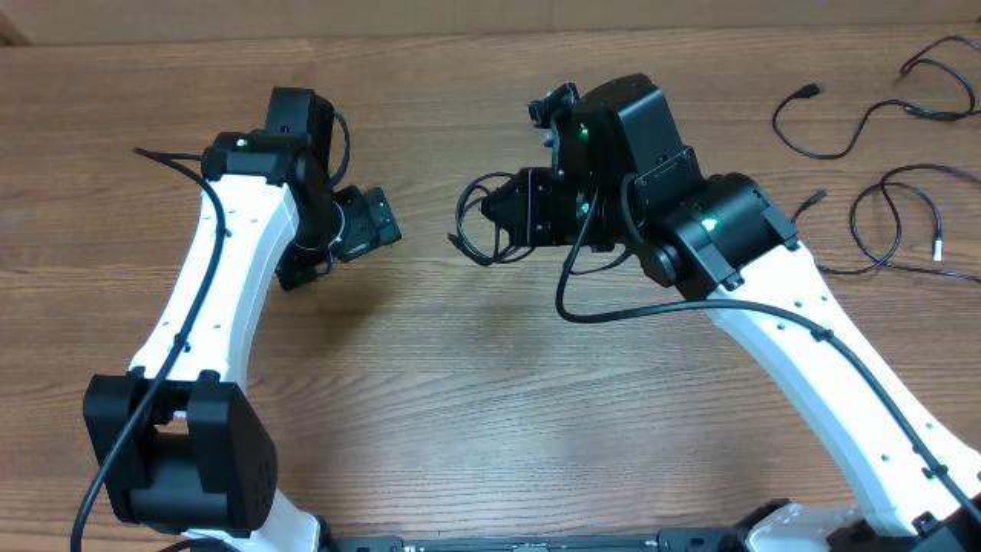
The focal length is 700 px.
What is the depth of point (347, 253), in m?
0.725
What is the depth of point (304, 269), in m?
0.720
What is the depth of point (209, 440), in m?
0.425
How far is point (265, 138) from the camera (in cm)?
56.2
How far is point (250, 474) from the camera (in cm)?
45.6
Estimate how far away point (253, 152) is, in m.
0.551
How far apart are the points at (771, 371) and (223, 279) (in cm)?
37.3
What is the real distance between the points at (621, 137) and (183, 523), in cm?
39.2
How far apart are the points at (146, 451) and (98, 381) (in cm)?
6.5
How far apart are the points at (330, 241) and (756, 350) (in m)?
0.420
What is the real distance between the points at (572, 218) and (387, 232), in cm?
24.8
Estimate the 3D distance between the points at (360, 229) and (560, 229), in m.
0.239
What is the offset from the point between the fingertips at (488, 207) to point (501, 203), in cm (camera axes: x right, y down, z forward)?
1.3, -0.3, -1.6
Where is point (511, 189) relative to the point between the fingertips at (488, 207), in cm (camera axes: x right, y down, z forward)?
2.1, -1.2, -4.6
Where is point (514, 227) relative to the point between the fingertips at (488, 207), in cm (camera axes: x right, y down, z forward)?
2.2, 2.5, -8.6
